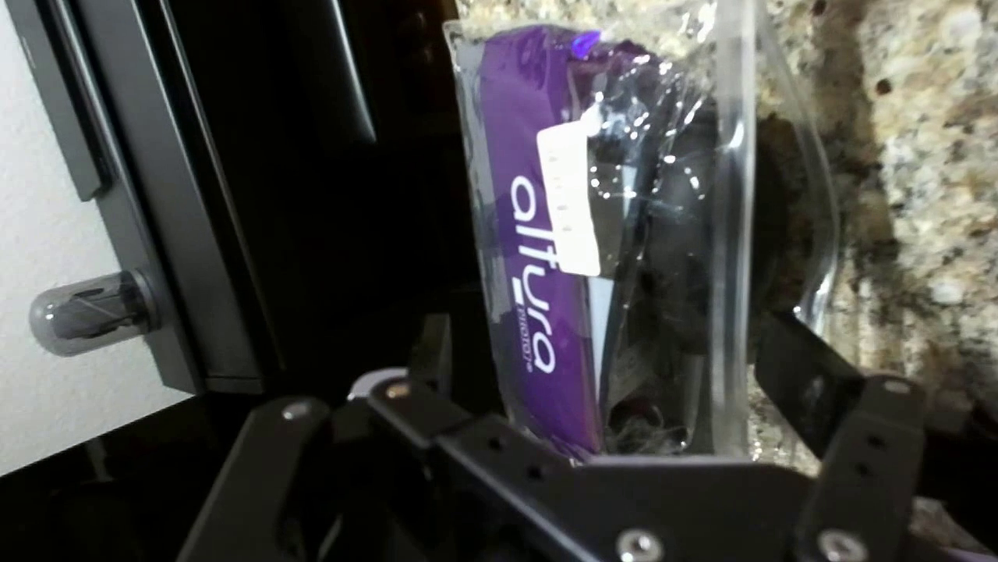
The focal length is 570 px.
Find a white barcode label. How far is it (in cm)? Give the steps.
Position in the image: (563, 137)
Edge pixels: (560, 125), (575, 273)
Size in pixels = sqrt((575 - 560)**2 + (273 - 125)**2) = 149 px
Actual size ~ 5.1 cm
Distance from the camera = focal length * actual size / size in pixels = 570 * 5.1 / 149 = 19.5 cm
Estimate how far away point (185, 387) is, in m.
1.093
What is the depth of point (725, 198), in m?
0.182
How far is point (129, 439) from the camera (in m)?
1.195
